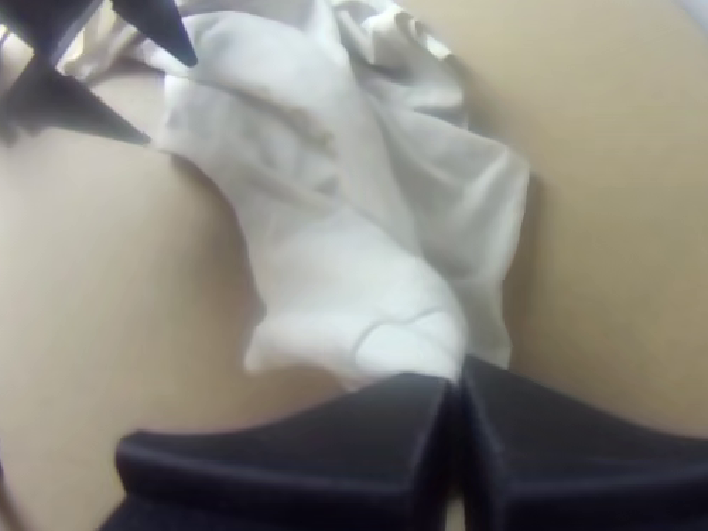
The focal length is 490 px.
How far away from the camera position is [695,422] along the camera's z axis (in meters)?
0.254

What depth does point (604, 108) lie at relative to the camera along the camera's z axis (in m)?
0.323

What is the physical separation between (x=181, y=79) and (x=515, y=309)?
0.264 meters

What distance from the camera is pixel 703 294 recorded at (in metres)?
0.279

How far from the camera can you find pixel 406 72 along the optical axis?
0.299 metres

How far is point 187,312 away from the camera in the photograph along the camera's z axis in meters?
0.297

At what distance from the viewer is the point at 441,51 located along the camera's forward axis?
29.9cm

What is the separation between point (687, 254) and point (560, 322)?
11.7 cm

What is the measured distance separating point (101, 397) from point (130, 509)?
0.289 m

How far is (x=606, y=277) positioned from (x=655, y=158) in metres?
0.111

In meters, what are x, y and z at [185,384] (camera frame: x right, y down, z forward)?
(-0.107, 0.073, 0.284)

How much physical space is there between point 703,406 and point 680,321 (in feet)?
0.209

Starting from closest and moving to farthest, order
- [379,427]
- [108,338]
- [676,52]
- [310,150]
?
[379,427]
[310,150]
[108,338]
[676,52]

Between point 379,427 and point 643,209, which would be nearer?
point 379,427

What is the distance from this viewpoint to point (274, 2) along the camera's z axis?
303 millimetres

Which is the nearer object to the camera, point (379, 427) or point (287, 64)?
point (379, 427)

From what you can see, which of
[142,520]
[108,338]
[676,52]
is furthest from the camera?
[676,52]

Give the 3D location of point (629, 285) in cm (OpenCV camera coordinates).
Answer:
(18.1, 1.5, 28.4)

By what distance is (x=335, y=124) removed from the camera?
24.6cm

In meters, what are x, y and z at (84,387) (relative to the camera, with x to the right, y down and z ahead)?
(-0.187, 0.082, 0.286)

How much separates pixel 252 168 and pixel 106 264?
138 mm

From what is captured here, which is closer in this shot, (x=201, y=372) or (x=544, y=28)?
(x=201, y=372)

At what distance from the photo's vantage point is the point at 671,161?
30.9cm
